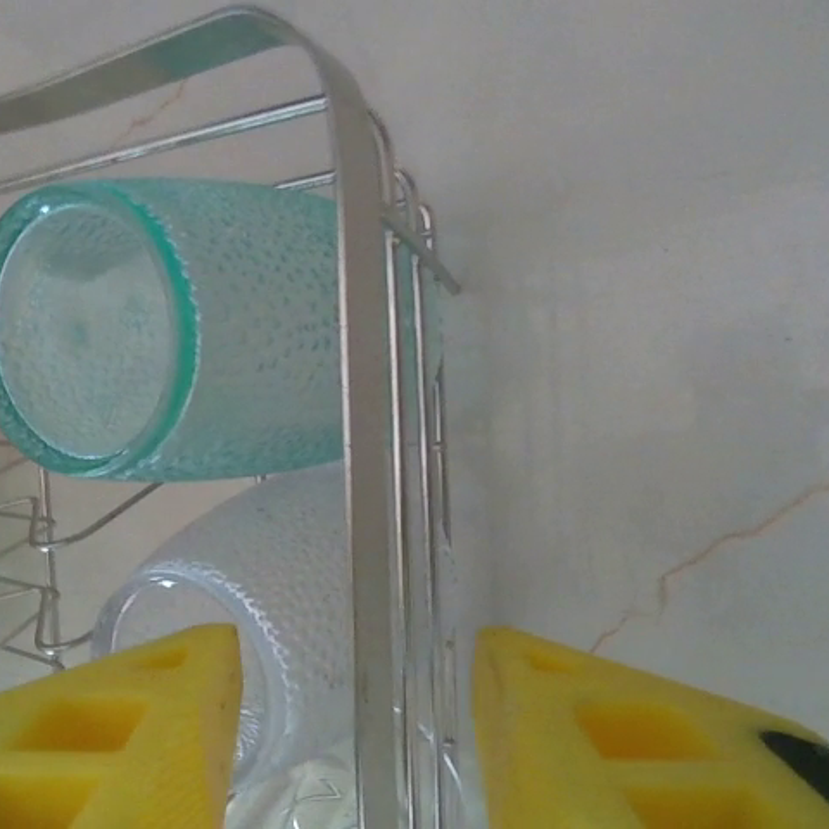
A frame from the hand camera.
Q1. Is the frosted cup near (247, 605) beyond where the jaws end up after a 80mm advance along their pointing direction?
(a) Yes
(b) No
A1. b

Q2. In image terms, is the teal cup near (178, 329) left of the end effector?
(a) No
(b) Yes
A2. b

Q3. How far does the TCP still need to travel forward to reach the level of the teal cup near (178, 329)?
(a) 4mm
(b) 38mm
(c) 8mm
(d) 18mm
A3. b

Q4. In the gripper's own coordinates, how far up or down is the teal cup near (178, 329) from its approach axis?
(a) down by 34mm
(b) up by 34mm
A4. b

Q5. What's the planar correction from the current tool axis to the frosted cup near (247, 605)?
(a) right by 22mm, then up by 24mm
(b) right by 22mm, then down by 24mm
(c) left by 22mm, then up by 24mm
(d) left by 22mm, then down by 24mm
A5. d

